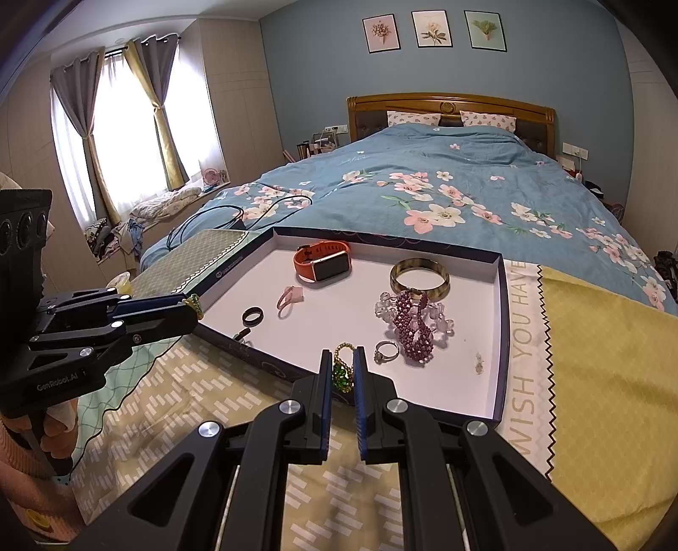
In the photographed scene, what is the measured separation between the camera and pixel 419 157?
0.952 m

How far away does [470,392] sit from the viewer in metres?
0.159

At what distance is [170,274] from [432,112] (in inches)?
84.94

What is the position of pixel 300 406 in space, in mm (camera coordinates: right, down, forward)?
(-13, 37, 79)

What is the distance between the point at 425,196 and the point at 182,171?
7.955ft

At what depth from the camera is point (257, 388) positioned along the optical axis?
0.188 m

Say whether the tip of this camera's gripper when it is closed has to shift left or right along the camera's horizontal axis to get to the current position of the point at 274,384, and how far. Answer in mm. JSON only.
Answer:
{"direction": "left", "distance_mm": 52}

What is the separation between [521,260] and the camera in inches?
14.98

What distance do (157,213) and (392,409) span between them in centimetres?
231.0

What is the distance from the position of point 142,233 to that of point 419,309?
7.199 feet

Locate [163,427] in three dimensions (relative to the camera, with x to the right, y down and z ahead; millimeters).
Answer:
(-147, 111, 159)

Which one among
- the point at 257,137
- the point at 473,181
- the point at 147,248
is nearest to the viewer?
the point at 473,181

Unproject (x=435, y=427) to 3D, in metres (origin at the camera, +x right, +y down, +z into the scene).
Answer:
(0.029, 0.041, 0.069)

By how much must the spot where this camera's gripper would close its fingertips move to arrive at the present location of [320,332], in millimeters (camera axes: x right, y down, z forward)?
(-19, -3, 97)

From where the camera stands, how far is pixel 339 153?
4.575ft

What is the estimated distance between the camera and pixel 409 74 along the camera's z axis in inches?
61.30

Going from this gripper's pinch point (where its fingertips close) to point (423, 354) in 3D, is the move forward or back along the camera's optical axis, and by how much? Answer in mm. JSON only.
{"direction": "forward", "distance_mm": 57}

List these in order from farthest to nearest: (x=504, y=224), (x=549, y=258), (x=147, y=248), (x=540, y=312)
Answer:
(x=147, y=248), (x=504, y=224), (x=549, y=258), (x=540, y=312)

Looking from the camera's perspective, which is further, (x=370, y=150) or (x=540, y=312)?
(x=370, y=150)

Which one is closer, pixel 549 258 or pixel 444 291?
pixel 444 291

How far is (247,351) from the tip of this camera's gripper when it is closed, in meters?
0.093

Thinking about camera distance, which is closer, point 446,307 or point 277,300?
point 446,307

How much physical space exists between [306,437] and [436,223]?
0.506m

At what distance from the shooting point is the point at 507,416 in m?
0.137

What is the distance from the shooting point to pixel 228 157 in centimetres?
210.1

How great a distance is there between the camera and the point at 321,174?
42.43 inches

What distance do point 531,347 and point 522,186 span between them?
938 millimetres
